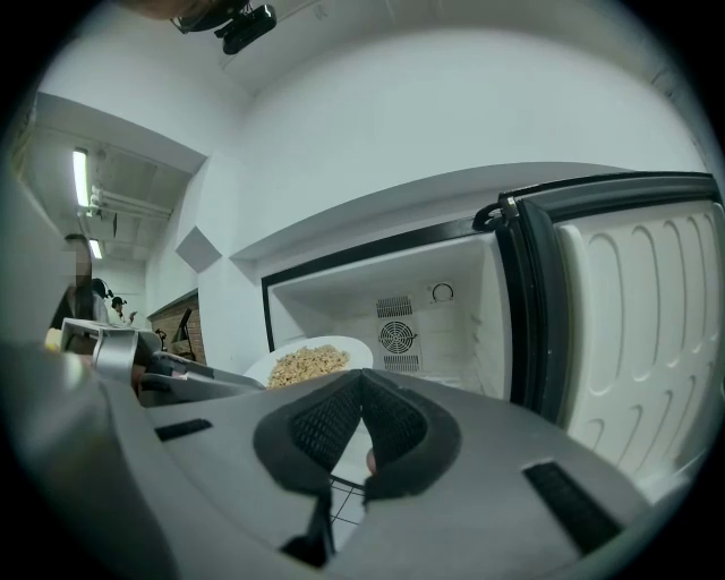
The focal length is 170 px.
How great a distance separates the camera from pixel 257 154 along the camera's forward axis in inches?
27.00

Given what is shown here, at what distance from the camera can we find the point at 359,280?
27.0 cm

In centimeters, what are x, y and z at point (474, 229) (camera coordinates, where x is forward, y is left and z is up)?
(16.2, -12.1, 6.4)

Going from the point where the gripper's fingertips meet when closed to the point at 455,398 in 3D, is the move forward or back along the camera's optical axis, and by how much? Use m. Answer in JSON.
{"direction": "back", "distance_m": 0.040}

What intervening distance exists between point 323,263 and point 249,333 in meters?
0.772

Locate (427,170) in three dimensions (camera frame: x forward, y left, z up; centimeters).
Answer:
(40.1, -17.8, 32.3)

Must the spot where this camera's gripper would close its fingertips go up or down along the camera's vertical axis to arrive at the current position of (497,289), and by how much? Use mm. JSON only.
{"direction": "up", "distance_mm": 51}

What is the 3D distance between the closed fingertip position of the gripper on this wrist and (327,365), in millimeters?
79

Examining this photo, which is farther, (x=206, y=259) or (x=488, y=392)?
(x=206, y=259)

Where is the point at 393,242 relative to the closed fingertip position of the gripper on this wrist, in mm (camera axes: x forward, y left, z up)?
(97, -44, 108)

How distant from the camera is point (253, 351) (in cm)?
75.1

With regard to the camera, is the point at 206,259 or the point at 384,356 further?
the point at 206,259

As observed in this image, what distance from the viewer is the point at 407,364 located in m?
0.387

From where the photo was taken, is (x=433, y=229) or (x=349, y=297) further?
(x=349, y=297)

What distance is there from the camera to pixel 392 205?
0.536 metres

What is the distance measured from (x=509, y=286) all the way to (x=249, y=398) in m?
0.222

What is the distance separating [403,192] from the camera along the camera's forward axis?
0.464 metres

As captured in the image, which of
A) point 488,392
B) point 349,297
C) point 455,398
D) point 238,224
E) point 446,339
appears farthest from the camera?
point 238,224

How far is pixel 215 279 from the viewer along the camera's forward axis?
2.326 ft

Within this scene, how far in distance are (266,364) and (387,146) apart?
2.050 feet

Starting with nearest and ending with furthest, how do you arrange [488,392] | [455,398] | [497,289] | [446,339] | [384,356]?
[455,398] → [497,289] → [488,392] → [446,339] → [384,356]

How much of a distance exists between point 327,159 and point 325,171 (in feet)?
0.182

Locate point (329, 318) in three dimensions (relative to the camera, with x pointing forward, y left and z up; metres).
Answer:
(0.451, 0.091, -0.084)

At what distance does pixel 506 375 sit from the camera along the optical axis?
0.143m

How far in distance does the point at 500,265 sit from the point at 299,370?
243 mm

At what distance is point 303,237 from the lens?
26.75 inches

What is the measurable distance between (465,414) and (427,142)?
2.012 feet
